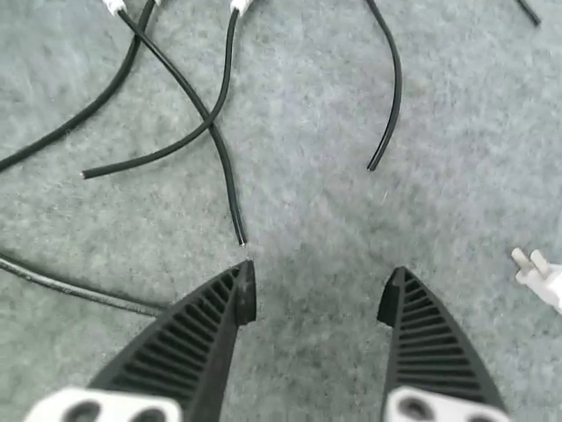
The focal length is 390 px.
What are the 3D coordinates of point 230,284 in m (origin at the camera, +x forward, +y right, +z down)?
(0.119, -0.018, 0.022)

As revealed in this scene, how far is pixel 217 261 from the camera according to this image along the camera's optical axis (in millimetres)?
181

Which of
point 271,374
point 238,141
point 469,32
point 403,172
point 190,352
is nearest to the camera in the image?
point 190,352

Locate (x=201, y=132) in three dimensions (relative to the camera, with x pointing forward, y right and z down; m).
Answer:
(0.185, -0.041, -0.037)

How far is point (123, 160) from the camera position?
7.17 inches

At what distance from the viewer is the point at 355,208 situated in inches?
8.14

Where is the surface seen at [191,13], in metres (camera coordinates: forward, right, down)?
(0.213, -0.052, -0.106)

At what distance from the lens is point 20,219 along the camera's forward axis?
0.540 ft

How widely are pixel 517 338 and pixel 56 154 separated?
24.5 centimetres

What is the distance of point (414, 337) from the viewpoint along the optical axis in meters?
0.10

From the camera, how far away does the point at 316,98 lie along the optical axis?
21.9 cm

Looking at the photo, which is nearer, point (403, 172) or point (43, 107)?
point (43, 107)

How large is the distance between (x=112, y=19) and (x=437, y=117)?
186 millimetres

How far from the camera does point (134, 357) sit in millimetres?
85

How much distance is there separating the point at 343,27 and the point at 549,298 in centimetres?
19.1

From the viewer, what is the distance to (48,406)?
0.231 feet

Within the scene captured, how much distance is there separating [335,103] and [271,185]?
0.207 feet

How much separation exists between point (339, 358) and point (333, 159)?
0.10 meters

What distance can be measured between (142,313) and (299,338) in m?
0.07

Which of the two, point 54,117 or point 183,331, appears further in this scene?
point 54,117

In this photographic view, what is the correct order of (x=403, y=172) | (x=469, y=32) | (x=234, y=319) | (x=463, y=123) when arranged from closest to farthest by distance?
(x=234, y=319) → (x=403, y=172) → (x=463, y=123) → (x=469, y=32)

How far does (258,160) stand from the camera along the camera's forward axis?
20.0 centimetres

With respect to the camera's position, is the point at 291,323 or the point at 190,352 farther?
the point at 291,323
